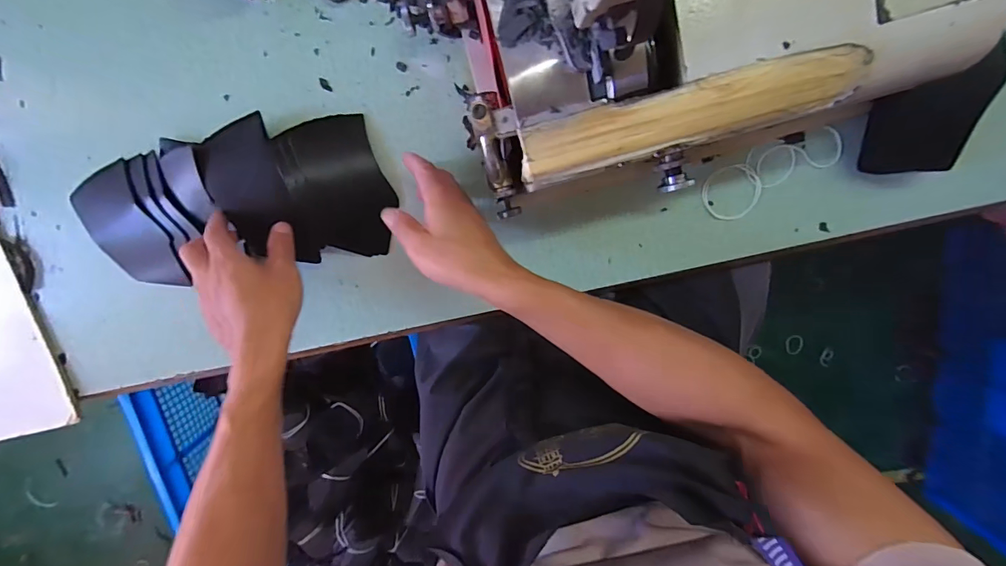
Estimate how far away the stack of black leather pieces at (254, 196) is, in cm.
44.0
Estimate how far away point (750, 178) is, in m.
0.461
